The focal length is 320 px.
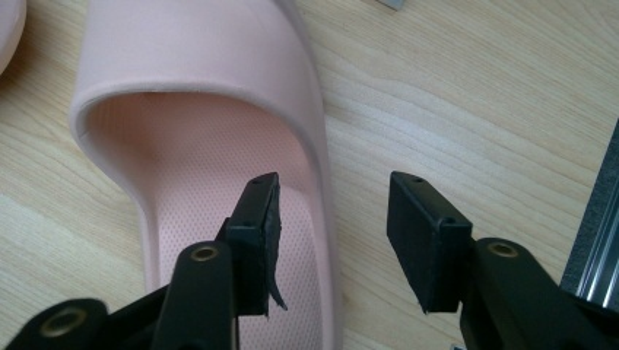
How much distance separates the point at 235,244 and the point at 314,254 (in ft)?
0.253

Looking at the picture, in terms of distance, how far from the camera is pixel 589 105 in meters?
0.193

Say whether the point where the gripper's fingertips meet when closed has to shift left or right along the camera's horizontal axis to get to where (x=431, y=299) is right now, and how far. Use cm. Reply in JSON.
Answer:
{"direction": "right", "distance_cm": 2.1}

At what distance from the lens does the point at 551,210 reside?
0.591 ft

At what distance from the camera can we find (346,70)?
0.190m

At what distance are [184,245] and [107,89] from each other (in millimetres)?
73

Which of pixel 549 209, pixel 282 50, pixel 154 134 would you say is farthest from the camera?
pixel 549 209

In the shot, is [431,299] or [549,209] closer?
[431,299]

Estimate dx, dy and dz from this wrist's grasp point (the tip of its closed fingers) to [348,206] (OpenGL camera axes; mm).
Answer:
(13, -11, -64)

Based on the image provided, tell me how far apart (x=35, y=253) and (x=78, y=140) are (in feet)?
0.333

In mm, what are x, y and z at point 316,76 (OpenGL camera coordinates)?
(4, 54, -174)

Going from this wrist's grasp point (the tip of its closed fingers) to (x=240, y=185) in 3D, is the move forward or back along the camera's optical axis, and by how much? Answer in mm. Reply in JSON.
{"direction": "forward", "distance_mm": 39}

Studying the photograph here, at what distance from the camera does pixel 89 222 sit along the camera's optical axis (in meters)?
0.168

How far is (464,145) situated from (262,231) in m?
0.154

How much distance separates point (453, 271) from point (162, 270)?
0.391 feet

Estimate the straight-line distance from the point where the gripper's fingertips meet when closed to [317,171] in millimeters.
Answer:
24

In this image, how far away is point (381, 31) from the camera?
0.643ft

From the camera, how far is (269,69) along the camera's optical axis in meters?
0.116

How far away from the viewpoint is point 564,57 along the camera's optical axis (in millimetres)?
198

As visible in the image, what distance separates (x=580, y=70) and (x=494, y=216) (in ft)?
0.367

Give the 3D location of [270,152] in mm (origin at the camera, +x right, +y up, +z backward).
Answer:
(-19, 11, -157)

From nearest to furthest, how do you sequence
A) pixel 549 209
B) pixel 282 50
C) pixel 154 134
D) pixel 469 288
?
1. pixel 469 288
2. pixel 282 50
3. pixel 154 134
4. pixel 549 209

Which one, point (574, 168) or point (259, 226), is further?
point (574, 168)

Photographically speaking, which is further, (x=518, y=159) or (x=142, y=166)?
(x=518, y=159)

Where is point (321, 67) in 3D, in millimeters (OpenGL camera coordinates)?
(8, 64, -191)

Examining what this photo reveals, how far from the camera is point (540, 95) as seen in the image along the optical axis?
0.193m

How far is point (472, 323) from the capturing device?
0.068 metres
